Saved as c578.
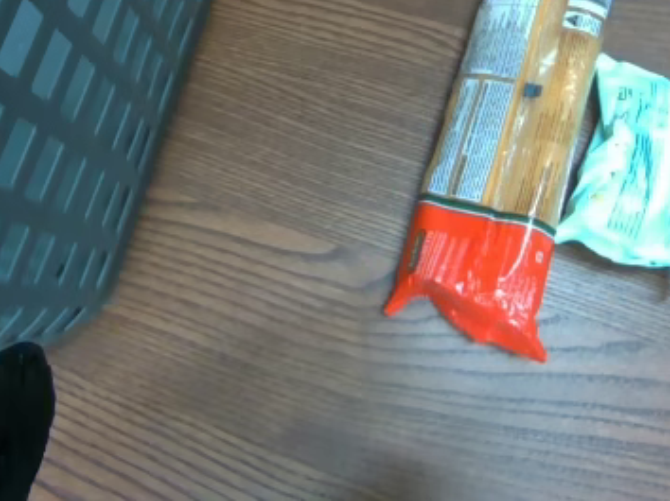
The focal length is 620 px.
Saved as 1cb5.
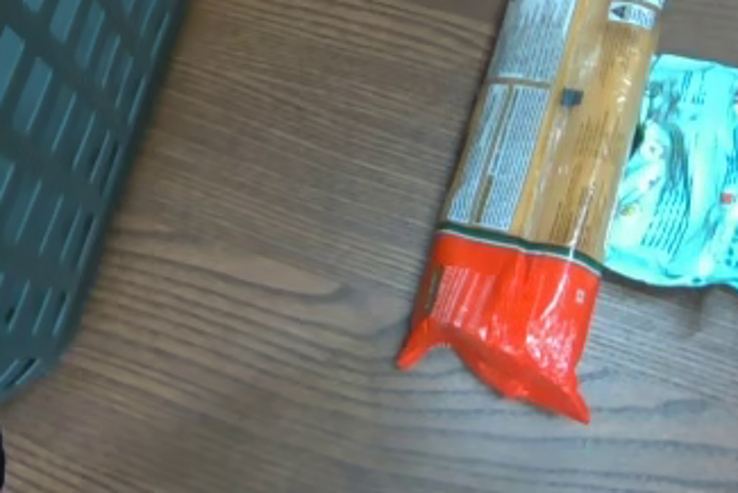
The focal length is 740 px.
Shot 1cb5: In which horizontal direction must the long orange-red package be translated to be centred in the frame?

left

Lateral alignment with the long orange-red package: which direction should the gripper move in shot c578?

right

